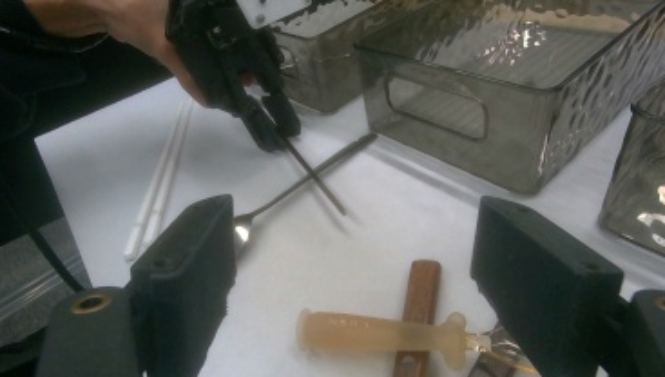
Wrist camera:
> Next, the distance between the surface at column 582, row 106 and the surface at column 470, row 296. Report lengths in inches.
5.3 inches
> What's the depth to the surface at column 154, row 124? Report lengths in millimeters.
432 millimeters
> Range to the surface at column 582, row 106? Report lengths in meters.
0.240 meters
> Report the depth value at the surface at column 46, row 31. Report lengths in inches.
11.9 inches
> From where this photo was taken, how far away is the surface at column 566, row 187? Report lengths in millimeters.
256 millimeters
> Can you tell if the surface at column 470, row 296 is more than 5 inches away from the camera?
yes
